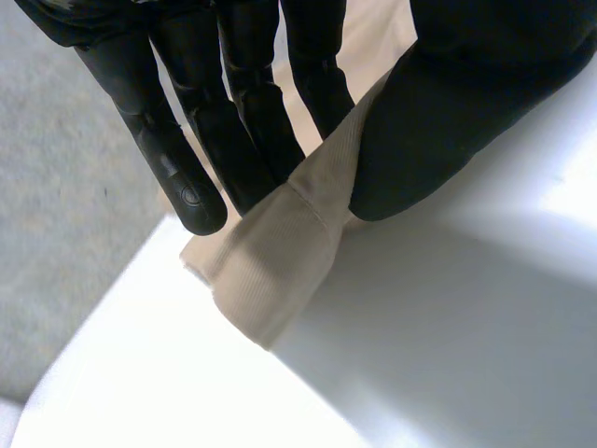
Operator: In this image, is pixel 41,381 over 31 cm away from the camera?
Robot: Yes.
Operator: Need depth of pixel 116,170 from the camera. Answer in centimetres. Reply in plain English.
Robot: I'd say 60.6 cm.
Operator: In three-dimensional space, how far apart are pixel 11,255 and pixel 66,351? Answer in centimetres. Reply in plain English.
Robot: Somewhere around 17.3 cm.
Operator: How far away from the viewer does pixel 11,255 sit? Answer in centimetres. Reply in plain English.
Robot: Depth: 55.9 cm.
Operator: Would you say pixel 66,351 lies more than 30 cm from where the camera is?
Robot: Yes.
